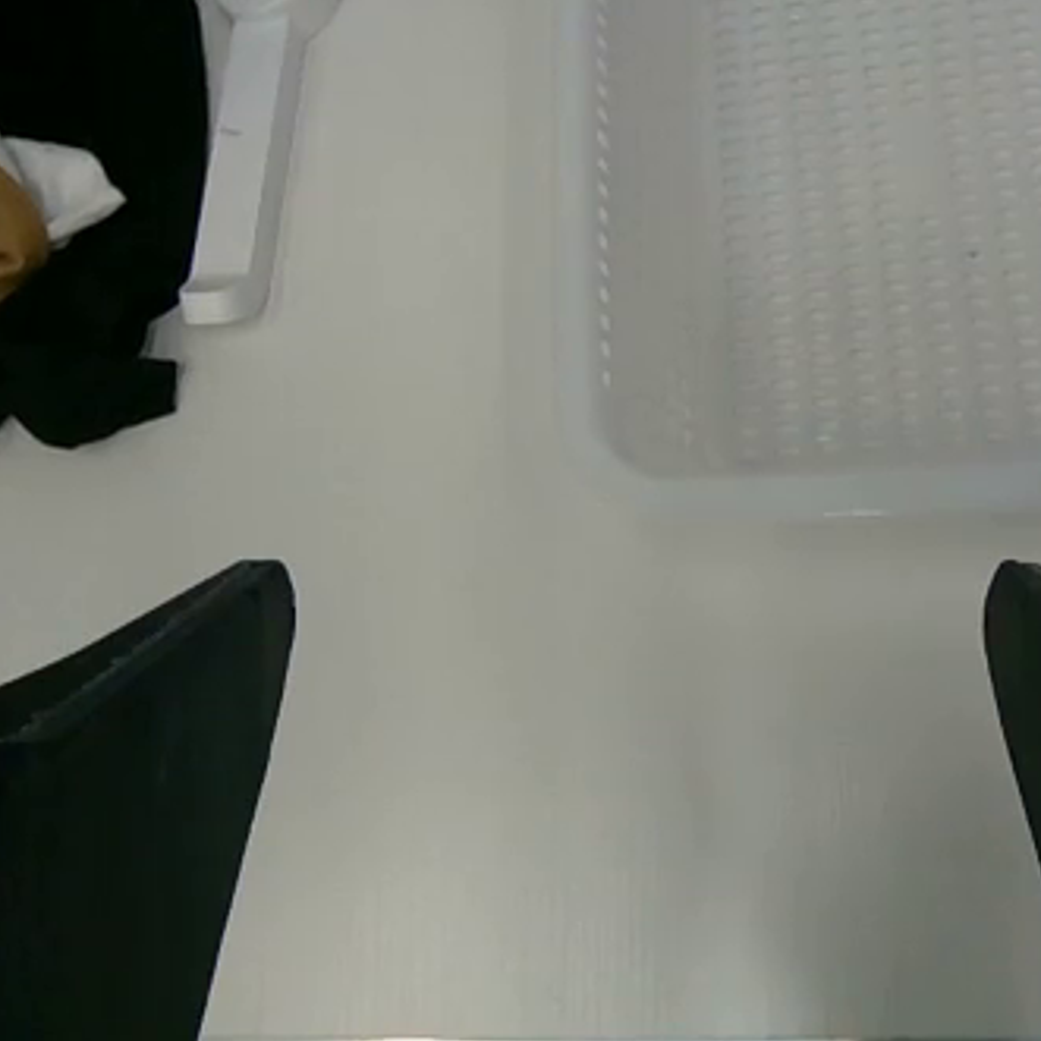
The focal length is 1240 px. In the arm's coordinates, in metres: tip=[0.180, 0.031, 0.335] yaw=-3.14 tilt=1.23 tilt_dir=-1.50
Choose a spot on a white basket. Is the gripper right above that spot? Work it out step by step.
White basket: pixel (982, 196)
Spot straight below the gripper: (822, 790)
Error right in the image: about 0.080 m
Error up in the image: about 0.234 m
Image right, in the arm's axes = (cos(yaw), sin(yaw)) = (cos(-3.14), sin(-3.14)) = (-1.000, -0.002)
Image up, in the arm's axes = (-sin(yaw), cos(yaw)) = (0.002, -1.000)
Move = error right * image right + error up * image up = 0.080 * (-1.000, -0.002) + 0.234 * (0.002, -1.000) = (-0.080, -0.234) m
Goal = tip + move = (0.180, 0.031) + (-0.080, -0.234) = (0.100, -0.203) m
Distance to move = sqrt((-0.080)^2 + (-0.234)^2) = 0.247 m
Lined up (within 0.02 m)? 0.247 >= 0.02, so no
